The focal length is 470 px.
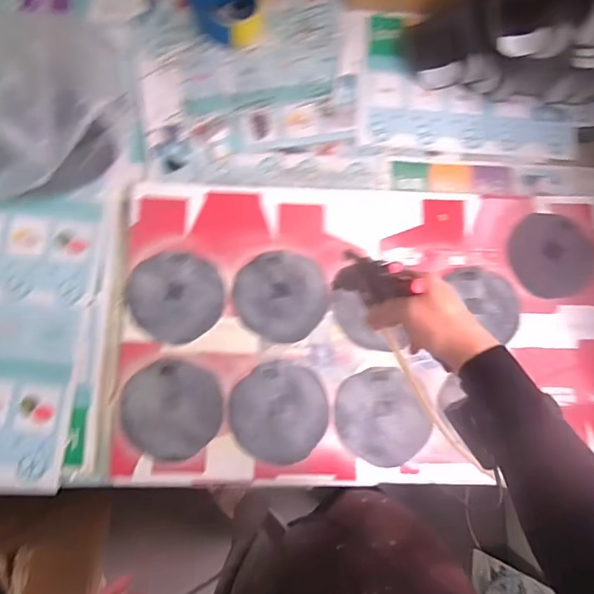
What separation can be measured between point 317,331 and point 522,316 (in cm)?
34.7

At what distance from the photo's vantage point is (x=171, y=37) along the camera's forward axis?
869 millimetres

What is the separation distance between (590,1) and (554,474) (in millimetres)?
683

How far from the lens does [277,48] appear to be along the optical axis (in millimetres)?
854

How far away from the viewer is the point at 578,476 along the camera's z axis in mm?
396

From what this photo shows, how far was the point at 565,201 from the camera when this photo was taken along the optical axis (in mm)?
820

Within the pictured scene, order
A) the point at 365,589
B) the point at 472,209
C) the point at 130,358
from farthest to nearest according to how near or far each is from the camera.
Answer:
the point at 472,209 → the point at 130,358 → the point at 365,589

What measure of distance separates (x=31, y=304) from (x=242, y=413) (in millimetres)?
368

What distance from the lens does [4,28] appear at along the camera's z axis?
2.122ft

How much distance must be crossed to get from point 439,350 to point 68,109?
547mm

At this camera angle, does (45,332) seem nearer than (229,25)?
Yes

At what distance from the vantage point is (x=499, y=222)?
804 mm

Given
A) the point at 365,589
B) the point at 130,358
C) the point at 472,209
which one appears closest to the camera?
the point at 365,589

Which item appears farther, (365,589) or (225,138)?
(225,138)

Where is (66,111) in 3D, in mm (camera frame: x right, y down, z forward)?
(-298, -241, 612)

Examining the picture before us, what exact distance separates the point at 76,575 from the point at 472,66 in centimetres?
123.6

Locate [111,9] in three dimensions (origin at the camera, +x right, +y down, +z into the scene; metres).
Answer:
(-0.335, -0.521, 0.856)

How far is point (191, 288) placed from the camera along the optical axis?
0.741 meters

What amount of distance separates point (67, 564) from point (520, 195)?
43.38 inches

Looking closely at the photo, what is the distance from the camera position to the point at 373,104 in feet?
2.764

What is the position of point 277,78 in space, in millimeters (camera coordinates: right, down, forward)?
(-34, -391, 844)

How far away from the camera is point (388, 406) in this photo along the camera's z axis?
2.413 ft
